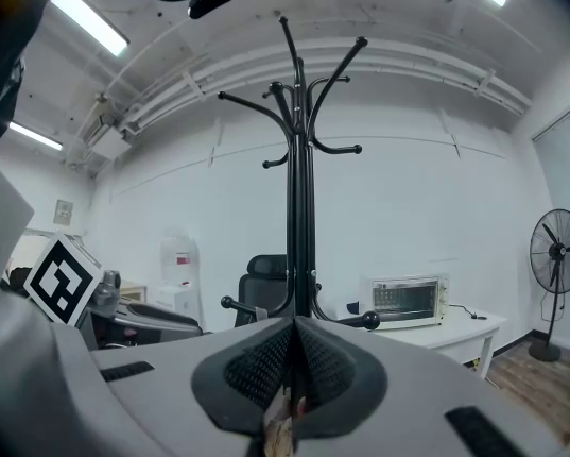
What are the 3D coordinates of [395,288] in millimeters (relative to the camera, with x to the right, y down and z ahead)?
(506, 272, 615)

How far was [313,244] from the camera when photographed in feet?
0.879

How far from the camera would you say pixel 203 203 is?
5.073 feet

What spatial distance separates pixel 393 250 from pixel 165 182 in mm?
2567

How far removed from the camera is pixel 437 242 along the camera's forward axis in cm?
96.5

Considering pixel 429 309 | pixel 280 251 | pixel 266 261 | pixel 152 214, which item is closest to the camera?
pixel 429 309

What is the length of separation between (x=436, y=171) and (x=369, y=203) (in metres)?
0.751

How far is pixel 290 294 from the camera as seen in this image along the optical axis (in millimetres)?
269

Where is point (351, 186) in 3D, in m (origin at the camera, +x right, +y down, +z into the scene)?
(0.538, -0.345, 1.225)

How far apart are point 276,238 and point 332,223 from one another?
0.463 m

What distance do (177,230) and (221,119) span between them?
1420mm

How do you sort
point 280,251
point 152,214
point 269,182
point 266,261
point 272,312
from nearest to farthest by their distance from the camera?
point 272,312, point 266,261, point 280,251, point 269,182, point 152,214

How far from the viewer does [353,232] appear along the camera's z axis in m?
1.157

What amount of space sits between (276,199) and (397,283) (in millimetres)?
1068

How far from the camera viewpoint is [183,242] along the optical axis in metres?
1.353

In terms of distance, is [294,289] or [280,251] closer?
[294,289]

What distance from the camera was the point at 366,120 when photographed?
1307 millimetres

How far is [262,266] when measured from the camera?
1148 mm

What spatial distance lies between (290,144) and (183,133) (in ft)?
7.895

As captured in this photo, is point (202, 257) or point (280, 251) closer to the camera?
point (280, 251)

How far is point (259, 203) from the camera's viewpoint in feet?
4.556

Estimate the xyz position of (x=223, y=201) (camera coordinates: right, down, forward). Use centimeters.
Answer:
(-58.7, -26.1, 148.7)

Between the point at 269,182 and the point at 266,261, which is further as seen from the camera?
the point at 269,182
